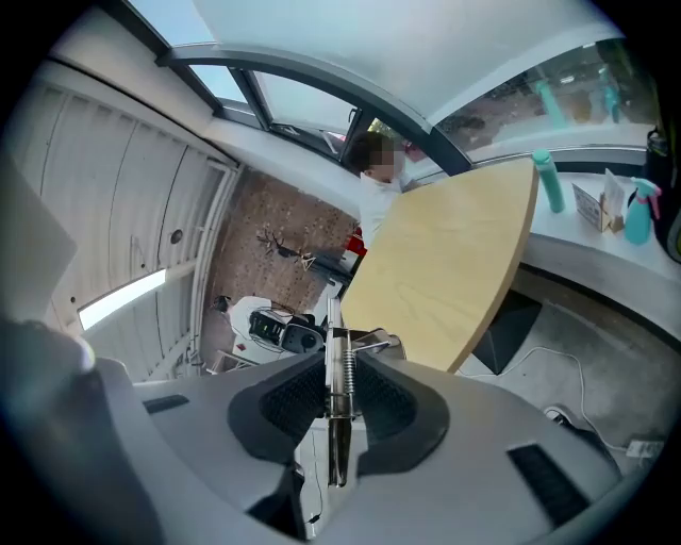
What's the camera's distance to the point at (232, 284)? Estimated at 274 cm.
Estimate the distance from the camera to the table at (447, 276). 30 cm from the camera.
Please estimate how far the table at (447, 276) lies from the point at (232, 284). It comes to 337 cm.
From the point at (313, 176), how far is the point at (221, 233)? Close to 212 cm.
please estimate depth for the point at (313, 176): Looks like 148 cm.
